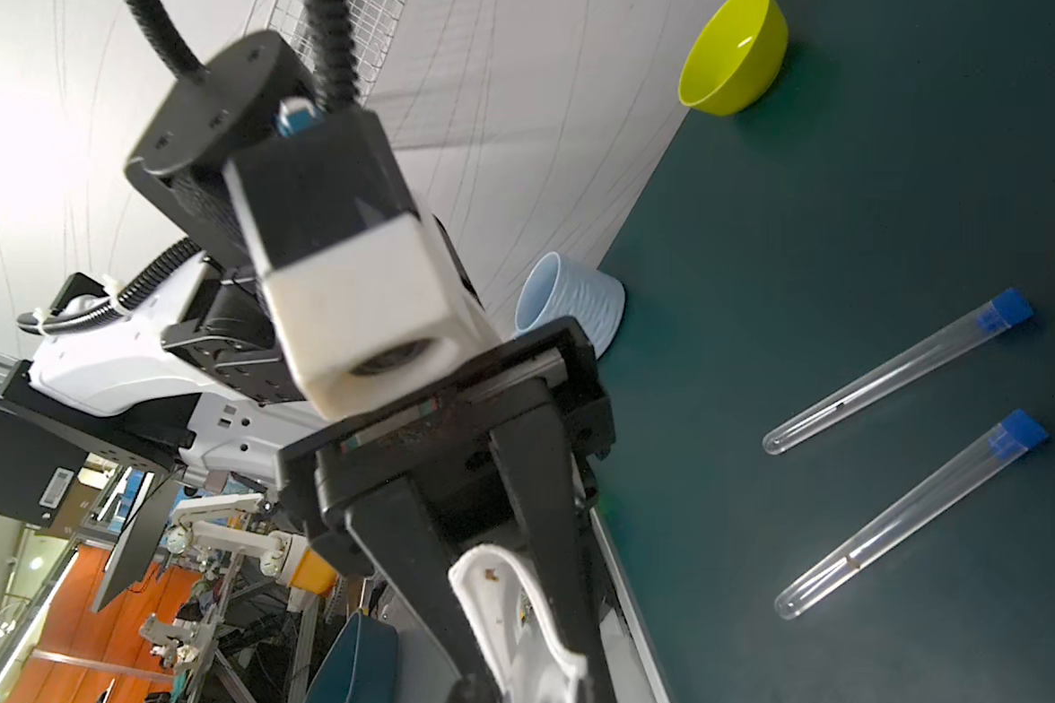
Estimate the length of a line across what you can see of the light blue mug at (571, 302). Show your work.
Real span ≈ 10.9 cm
Opposite edges: (522, 288), (620, 317)
Span in the image = √((620 − 522)² + (317 − 288)²) = 102 px
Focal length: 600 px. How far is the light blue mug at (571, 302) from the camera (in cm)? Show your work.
Depth = focal length × real span / span in the image = 600 × 10.9 / 102 = 64.1 cm
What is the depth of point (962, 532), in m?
0.288
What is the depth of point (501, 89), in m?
0.664
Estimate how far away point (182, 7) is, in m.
0.584
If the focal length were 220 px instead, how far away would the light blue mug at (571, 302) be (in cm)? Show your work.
Depth = focal length × real span / span in the image = 220 × 10.9 / 102 = 23.5 cm
